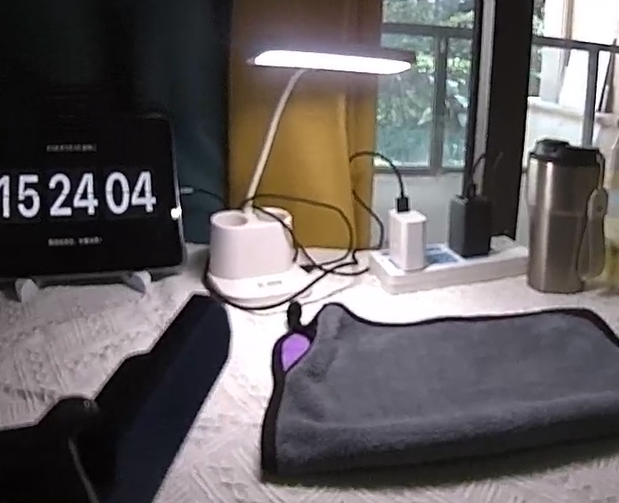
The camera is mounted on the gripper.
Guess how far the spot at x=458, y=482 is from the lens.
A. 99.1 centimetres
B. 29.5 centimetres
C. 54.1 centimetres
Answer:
B
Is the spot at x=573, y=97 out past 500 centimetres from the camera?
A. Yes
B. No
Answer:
B
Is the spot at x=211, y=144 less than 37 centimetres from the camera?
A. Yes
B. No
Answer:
B
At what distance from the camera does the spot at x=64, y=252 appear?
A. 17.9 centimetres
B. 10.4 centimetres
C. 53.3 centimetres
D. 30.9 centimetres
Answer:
C
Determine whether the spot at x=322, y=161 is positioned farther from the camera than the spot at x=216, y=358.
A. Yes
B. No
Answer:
A
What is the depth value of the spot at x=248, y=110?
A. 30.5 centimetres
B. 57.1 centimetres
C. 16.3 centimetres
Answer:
B
